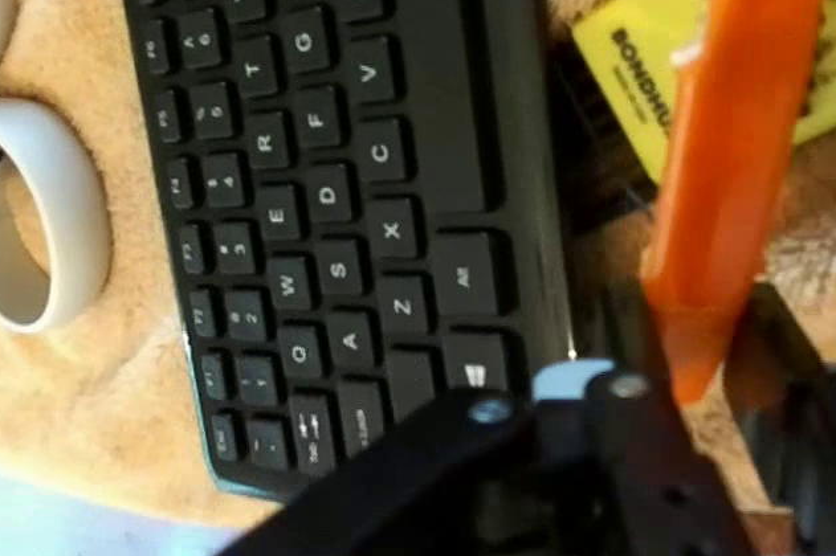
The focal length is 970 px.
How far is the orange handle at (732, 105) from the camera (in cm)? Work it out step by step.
Real size: about 1.6 cm
Opposite edges: (677, 94), (795, 119)
Apparent size = sqrt((795 - 677)^2 + (119 - 94)^2) = 121 px
Distance from the camera = focal length * real size / apparent size = 970 * 1.6 / 121 = 12.8 cm
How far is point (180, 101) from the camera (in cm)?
26.7
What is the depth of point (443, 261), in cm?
22.2
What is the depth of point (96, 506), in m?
0.47
